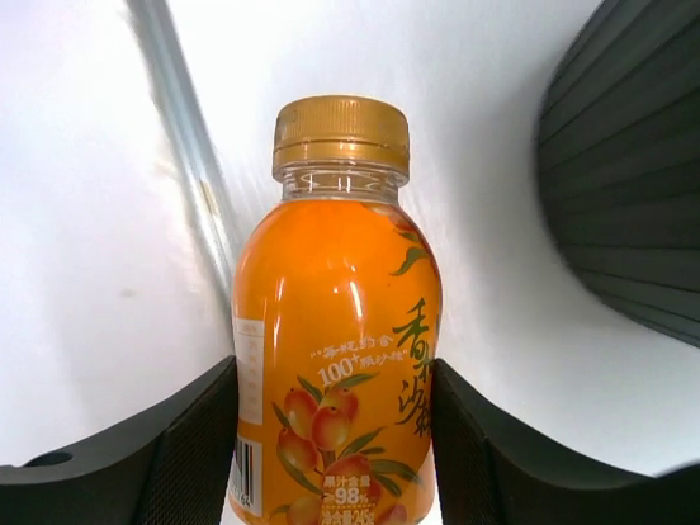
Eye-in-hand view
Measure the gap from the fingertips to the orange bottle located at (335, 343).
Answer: I estimate 3.7 centimeters.
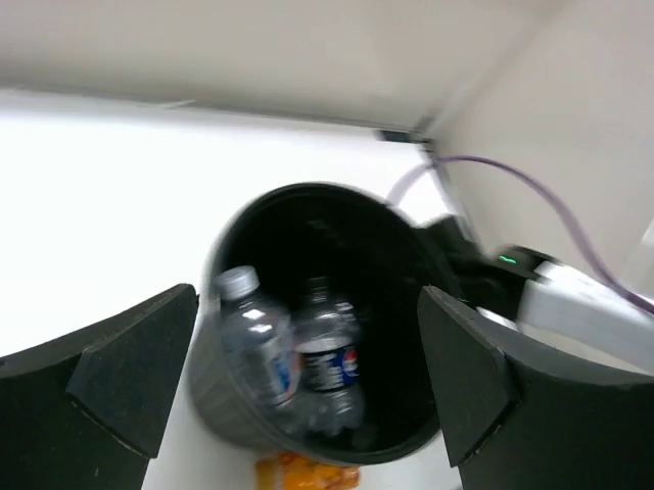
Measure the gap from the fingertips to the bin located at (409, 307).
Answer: I estimate 29.0 centimeters.
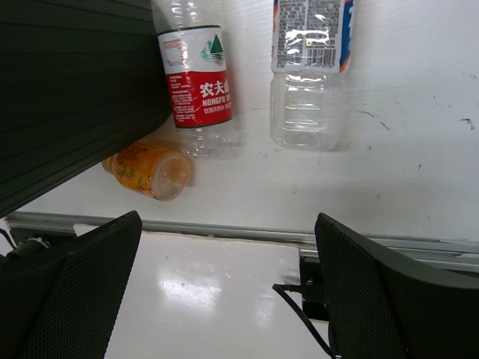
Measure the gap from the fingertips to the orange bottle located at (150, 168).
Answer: I estimate 20.4 centimeters.
